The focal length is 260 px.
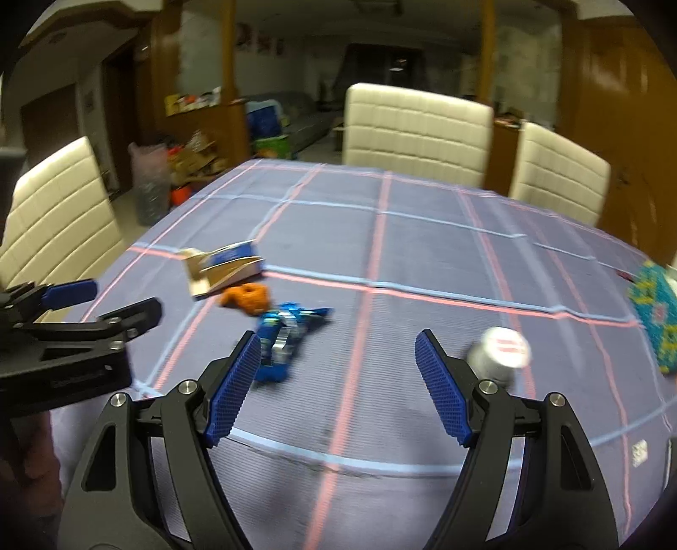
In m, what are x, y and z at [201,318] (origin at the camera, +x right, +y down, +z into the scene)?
(-0.129, 0.045, 0.221)

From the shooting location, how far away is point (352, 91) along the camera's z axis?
0.568 meters

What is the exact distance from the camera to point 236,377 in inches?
3.36

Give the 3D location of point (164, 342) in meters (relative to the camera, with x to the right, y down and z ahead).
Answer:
(-0.160, 0.066, 0.196)

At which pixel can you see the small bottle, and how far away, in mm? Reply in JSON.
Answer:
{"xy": [501, 353], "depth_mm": 123}

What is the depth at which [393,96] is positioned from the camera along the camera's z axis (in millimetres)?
563

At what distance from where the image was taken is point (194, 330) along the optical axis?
0.690ft

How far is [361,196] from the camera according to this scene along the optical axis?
1.415ft

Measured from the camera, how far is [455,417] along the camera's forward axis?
69 millimetres

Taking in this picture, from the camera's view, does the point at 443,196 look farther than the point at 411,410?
Yes

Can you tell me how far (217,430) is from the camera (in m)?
0.063

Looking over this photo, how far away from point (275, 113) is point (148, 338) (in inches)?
111.30

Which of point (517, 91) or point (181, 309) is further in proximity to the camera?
point (517, 91)

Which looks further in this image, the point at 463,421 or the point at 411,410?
the point at 411,410

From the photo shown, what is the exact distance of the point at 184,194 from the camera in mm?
2070

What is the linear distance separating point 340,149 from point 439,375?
3.567 m

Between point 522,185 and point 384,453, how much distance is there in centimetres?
75.2

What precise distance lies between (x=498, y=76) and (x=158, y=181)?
311.1 centimetres

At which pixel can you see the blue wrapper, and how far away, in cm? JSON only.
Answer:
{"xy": [283, 338], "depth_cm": 18.7}
